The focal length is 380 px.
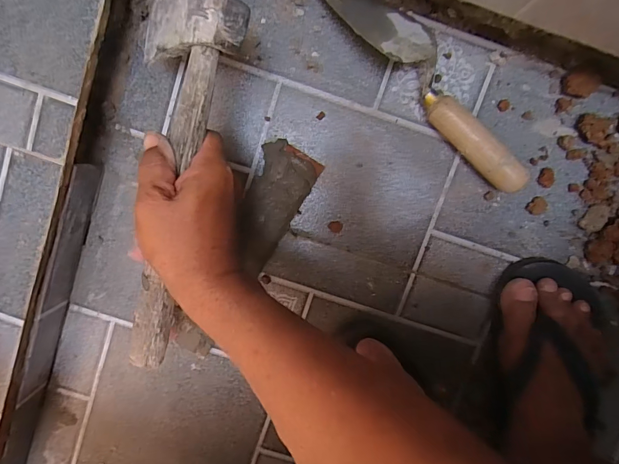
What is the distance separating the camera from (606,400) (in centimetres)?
42.9

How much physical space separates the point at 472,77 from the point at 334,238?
21.9 cm

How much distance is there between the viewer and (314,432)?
9.63 inches

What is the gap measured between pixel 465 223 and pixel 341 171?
145mm

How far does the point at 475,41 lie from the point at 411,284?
0.855 feet

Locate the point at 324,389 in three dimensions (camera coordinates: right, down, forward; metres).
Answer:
(0.010, 0.101, 0.249)

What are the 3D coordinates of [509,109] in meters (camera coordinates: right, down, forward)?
(0.207, -0.127, 0.384)

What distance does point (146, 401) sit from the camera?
447 millimetres

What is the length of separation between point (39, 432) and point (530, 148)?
24.89 inches

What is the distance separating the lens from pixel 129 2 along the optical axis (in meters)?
0.375

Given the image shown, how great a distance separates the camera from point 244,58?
0.386 meters

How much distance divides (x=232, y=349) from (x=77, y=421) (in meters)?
0.316

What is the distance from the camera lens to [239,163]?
1.314 feet

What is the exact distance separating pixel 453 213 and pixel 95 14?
0.382 m

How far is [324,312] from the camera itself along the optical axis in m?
0.425

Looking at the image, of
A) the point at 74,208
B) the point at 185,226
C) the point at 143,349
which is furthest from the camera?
the point at 74,208

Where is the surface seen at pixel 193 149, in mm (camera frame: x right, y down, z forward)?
(-90, -65, 299)

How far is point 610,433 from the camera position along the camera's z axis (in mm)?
437

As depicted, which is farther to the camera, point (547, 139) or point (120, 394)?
point (120, 394)

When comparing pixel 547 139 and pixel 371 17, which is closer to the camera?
pixel 371 17

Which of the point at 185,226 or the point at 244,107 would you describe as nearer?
the point at 185,226

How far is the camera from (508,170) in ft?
1.172

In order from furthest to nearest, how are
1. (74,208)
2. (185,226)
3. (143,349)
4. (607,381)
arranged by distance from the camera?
(607,381), (74,208), (143,349), (185,226)
